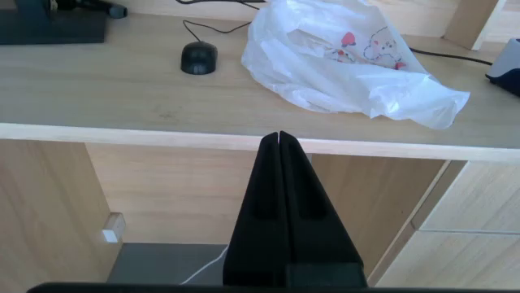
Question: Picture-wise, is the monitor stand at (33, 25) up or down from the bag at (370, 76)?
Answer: Up

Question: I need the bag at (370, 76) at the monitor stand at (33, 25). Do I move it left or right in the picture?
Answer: Left

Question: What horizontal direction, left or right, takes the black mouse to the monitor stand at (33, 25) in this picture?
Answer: Left

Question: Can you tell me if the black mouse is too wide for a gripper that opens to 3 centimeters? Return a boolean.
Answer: True

